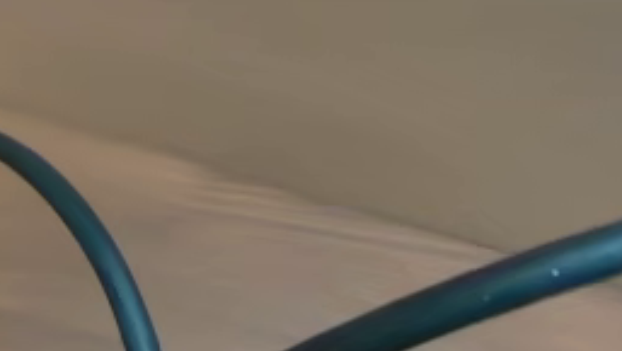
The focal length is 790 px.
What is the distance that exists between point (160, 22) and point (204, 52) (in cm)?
3.5

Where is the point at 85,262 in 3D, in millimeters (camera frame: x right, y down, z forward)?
(-157, 61, 531)

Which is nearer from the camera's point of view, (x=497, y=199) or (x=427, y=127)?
(x=427, y=127)

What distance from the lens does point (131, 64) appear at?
54.5 centimetres

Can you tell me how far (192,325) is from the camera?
1.707ft

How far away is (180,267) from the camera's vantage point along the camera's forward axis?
547 mm

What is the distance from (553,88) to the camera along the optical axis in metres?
0.510

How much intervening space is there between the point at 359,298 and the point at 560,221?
14.9 centimetres

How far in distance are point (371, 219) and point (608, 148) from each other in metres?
0.168

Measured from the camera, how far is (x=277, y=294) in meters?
0.553

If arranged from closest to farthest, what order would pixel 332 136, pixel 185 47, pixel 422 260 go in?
pixel 185 47
pixel 332 136
pixel 422 260

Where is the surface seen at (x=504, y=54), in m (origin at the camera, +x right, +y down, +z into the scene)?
(0.112, -0.072, 0.498)

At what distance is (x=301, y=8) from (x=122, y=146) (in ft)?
0.638

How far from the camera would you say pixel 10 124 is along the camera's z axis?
59.5 cm

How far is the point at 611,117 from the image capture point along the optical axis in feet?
1.699

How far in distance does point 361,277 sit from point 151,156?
0.183 metres

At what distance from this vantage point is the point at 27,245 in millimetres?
528

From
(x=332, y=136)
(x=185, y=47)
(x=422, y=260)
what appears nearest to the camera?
(x=185, y=47)

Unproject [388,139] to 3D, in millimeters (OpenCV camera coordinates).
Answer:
(50, -25, 558)

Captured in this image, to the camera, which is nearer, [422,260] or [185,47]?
[185,47]

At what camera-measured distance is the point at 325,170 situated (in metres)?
0.588

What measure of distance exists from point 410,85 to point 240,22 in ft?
0.380
